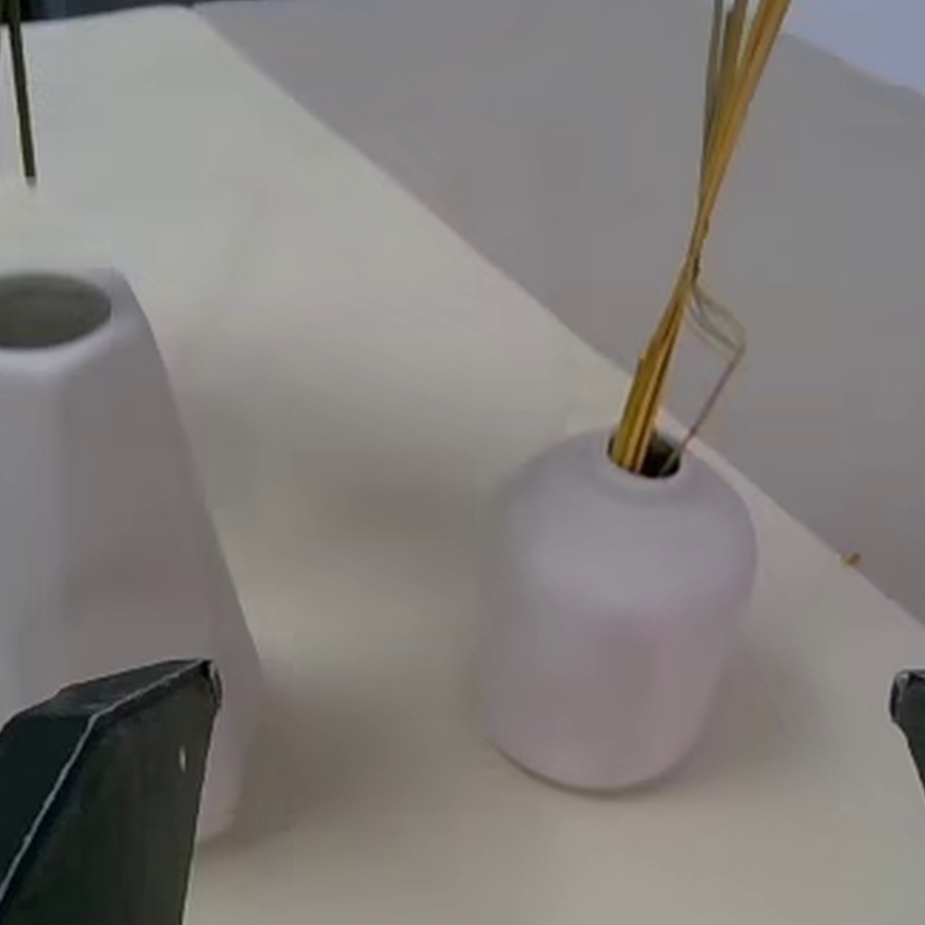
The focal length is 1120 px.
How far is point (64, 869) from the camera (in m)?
0.068
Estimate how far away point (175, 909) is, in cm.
9.3
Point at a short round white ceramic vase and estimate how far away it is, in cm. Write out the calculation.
Pixel: (619, 584)
Endpoints: (485, 584), (733, 646)
Apparent size = sqrt((733 - 485)**2 + (646 - 584)**2) = 256 px
True size ~ 6.6 cm
Depth = focal length * true size / apparent size = 1120 * 6.6 / 256 = 28.9 cm
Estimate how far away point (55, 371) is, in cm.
20.5
